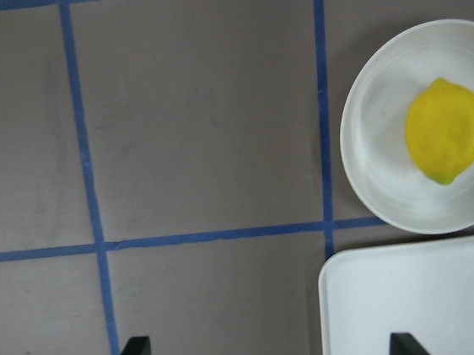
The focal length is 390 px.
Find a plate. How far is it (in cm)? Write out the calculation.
Position in the image: (465, 52)
Endpoints: (423, 24), (423, 233)
Span in the image = 233 - 24 = 209 px
Actual span: about 19.7 cm
Depth = focal length * actual span / span in the image = 390 * 19.7 / 209 = 36.8 cm
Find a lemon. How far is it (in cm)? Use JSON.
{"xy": [445, 114], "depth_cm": 33.5}
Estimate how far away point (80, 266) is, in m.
0.41
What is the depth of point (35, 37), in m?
0.36
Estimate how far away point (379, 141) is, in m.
0.39
